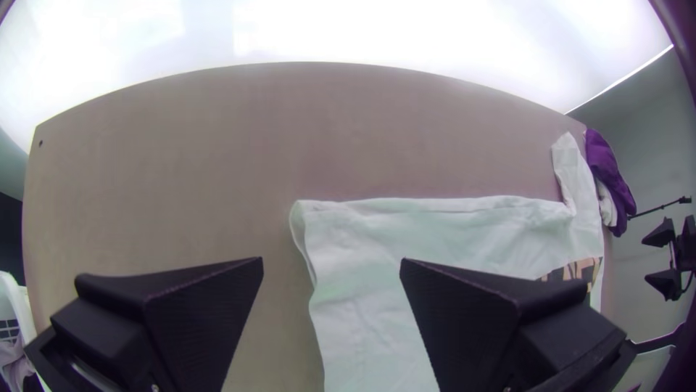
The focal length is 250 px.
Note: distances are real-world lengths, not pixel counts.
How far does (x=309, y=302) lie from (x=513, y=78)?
0.455 meters

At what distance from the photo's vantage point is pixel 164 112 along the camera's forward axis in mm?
152

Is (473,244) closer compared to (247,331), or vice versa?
(247,331)

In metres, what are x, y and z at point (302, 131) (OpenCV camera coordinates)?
(-0.020, -0.050, 0.176)

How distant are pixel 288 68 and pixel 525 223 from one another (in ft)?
0.975

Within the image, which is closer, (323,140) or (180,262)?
(180,262)

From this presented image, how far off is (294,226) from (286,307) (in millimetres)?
53

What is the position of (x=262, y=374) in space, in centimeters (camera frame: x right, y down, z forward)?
(-4.5, 11.4, 13.2)

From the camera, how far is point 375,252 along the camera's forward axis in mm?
170

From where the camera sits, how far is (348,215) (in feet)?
0.561

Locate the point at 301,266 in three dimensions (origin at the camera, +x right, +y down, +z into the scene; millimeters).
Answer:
(-18, 42, 156)

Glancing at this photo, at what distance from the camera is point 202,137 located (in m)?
0.156

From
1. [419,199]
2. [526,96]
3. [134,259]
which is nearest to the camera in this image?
[134,259]

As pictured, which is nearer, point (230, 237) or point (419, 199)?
point (230, 237)

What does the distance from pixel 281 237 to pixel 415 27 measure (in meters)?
0.311

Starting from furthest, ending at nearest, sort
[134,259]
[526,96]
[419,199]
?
[526,96], [419,199], [134,259]

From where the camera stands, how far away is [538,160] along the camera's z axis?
264 mm

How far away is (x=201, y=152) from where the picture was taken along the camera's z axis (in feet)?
0.506

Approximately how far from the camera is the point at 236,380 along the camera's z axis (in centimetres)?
12.6

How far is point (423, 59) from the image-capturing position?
0.789 feet

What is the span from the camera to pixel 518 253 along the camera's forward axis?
21.2cm

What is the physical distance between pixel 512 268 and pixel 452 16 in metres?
0.382

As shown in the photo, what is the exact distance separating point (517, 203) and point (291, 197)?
9.65 inches
